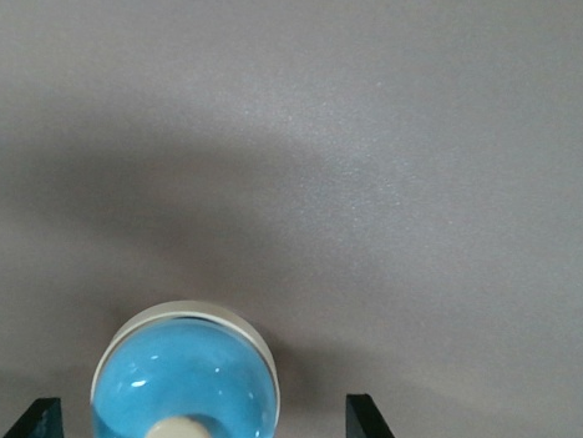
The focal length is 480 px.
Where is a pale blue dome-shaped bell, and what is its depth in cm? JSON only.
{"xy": [184, 388], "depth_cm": 13.5}
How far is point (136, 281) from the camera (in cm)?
16.6
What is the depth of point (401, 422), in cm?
17.2
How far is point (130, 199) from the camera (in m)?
0.16
